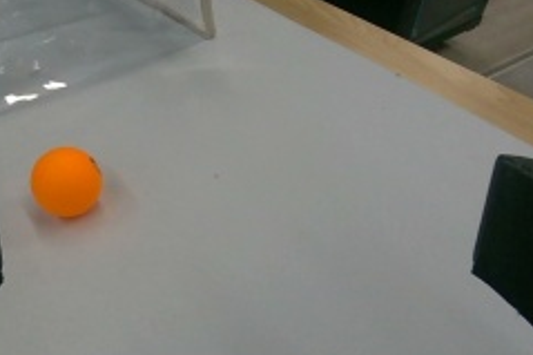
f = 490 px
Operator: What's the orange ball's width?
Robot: 3.8 cm.
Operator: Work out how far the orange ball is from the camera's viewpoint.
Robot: 26.4 cm.
